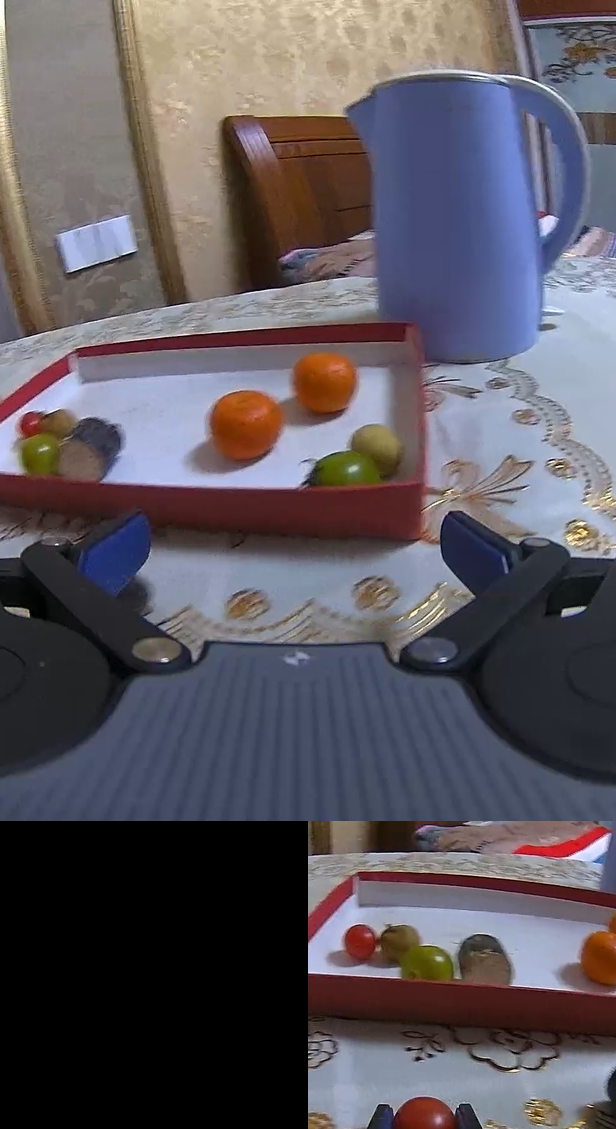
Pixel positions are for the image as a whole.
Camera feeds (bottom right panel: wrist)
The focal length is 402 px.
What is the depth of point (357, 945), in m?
0.283
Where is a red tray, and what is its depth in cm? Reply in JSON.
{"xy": [480, 1010], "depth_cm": 22.4}
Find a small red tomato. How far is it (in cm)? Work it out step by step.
Pixel: (359, 940)
Edge pixels: (351, 958), (367, 926)
Size in the image = √((367 - 351)² + (958 - 926)²) = 36 px
Real size ≈ 2.6 cm
Depth = focal length · real size / size in the image = 402 · 2.6 / 36 = 29.0 cm
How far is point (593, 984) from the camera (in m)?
0.281
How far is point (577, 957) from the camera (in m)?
0.315
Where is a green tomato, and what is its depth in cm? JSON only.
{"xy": [427, 962], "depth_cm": 24.1}
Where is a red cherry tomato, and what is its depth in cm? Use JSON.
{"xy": [424, 1127], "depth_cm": 13.5}
